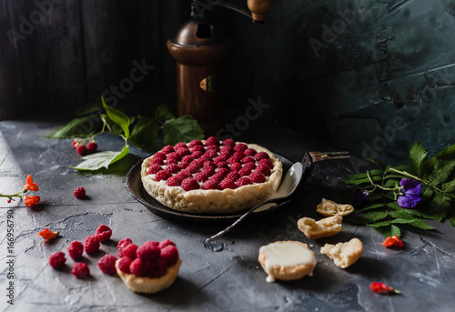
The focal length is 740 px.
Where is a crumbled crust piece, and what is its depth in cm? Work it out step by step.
Position in the image: (320, 226)
Edge pixels: (298, 228), (340, 225)
Apparent size = sqrt((340 - 298)**2 + (228 - 225)**2) = 42 px
Actual size ~ 4.9 cm
Depth = focal length * actual size / apparent size = 740 * 4.9 / 42 = 86.3 cm
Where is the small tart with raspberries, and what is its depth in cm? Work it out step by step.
Position in the image: (212, 176)
Edge pixels: (141, 178), (281, 175)
Apparent size = sqrt((281 - 141)**2 + (178 - 175)**2) = 140 px
Actual size ~ 17.4 cm
Depth = focal length * actual size / apparent size = 740 * 17.4 / 140 = 92.0 cm
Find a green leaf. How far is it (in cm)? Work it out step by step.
Position in the image: (101, 159)
Edge pixels: (71, 167), (128, 151)
Apparent size = sqrt((128 - 71)**2 + (167 - 151)**2) = 59 px
Actual size ~ 8.3 cm
Depth = focal length * actual size / apparent size = 740 * 8.3 / 59 = 104.1 cm
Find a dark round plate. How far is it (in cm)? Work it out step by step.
Position in the image: (179, 215)
Edge pixels: (134, 196), (287, 202)
Apparent size = sqrt((287 - 134)**2 + (202 - 196)**2) = 153 px
Actual size ~ 19.0 cm
Depth = focal length * actual size / apparent size = 740 * 19.0 / 153 = 91.9 cm
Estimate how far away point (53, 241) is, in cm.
85.4
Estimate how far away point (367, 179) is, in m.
0.96
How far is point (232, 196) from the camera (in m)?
0.87
